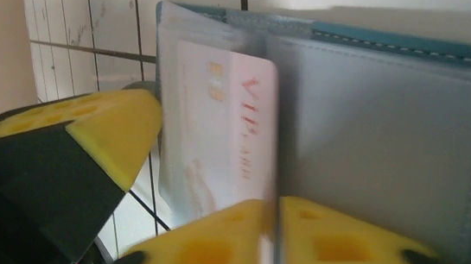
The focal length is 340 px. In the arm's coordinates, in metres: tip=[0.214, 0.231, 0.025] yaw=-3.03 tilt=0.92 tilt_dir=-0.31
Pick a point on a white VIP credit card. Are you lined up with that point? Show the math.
White VIP credit card: pixel (224, 129)
Going straight down, the gripper lands at: (313, 198)
Gap right in the image ~ -0.019 m
Gap up in the image ~ 0.021 m
Image right, in the arm's axes = (cos(yaw), sin(yaw)) = (cos(-3.03), sin(-3.03)) = (-0.994, -0.111)
Image up, in the arm's axes = (-sin(yaw), cos(yaw)) = (0.111, -0.994)
Move = gap right * image right + gap up * image up = -0.019 * (-0.994, -0.111) + 0.021 * (0.111, -0.994) = (0.021, -0.019) m
Goal = tip + move = (0.214, 0.231) + (0.021, -0.019) = (0.235, 0.212) m
Distance to move = sqrt(0.021**2 + (-0.019)**2) = 0.028 m
Lined up (within 0.02 m)? 0.028 >= 0.02, so no
